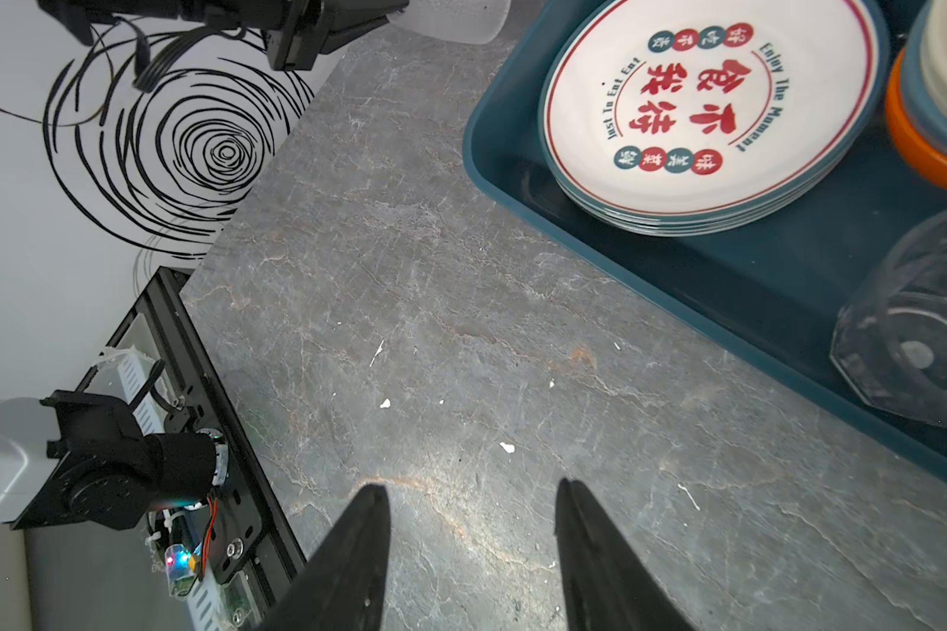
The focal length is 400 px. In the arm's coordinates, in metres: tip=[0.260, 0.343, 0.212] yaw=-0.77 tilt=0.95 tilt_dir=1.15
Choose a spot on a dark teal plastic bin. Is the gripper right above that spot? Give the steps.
Dark teal plastic bin: at (760, 282)
Where the gripper would land: (595, 468)
Error right in the picture: about 0.115 m
Error up in the picture: about 0.100 m
Picture right, in the arm's axes = (cos(yaw), sin(yaw)) = (cos(-0.77), sin(-0.77)) = (0.718, -0.696)
Picture up, in the arm's axes = (-sin(yaw), cos(yaw)) = (0.696, 0.718)
Move = error right * picture right + error up * picture up = 0.115 * (0.718, -0.696) + 0.100 * (0.696, 0.718) = (0.152, -0.008) m
New position = tip + move = (0.260, 0.343) + (0.152, -0.008) = (0.412, 0.335) m
Distance to move = sqrt(0.152^2 + (-0.008)^2) = 0.152 m
Lined up (within 0.02 m)? 0.152 >= 0.02, so no
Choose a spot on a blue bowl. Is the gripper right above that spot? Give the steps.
Blue bowl: at (921, 105)
Where the gripper would land: (595, 468)
Error right in the picture: about 0.175 m
Error up in the picture: about 0.144 m
Picture right, in the arm's axes = (cos(yaw), sin(yaw)) = (cos(-0.77), sin(-0.77)) = (0.718, -0.696)
Picture up, in the arm's axes = (-sin(yaw), cos(yaw)) = (0.696, 0.718)
Move = error right * picture right + error up * picture up = 0.175 * (0.718, -0.696) + 0.144 * (0.696, 0.718) = (0.226, -0.018) m
New position = tip + move = (0.260, 0.343) + (0.226, -0.018) = (0.486, 0.325) m
Distance to move = sqrt(0.226^2 + (-0.018)^2) = 0.227 m
Lined up (within 0.02 m)? 0.227 >= 0.02, so no
